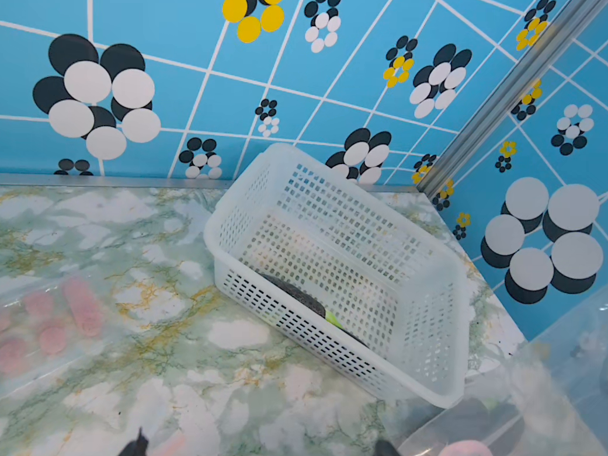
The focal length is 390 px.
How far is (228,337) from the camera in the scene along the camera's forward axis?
49.3 cm

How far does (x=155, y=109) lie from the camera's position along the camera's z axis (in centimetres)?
54.3

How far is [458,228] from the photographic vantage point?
97.0 centimetres

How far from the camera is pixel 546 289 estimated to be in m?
0.826

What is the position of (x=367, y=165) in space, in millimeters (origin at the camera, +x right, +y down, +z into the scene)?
(130, -124, 866)

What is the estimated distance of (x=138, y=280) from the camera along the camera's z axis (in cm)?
48.2

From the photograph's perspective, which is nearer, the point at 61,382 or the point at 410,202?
the point at 61,382

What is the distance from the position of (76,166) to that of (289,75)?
0.347 metres

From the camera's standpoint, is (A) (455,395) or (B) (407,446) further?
(B) (407,446)

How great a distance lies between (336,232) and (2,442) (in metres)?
0.514

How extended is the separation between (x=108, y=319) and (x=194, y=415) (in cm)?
14.5

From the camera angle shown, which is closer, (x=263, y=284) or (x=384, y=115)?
(x=263, y=284)

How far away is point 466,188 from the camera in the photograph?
0.954 m

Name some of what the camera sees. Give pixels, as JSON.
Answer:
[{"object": "white mesh basket", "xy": [457, 346]}]

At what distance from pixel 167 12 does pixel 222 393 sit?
0.430 m

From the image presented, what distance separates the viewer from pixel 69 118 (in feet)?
1.622

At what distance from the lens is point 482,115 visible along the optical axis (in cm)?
89.2

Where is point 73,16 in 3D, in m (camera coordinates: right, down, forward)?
(-0.259, -0.223, 0.415)
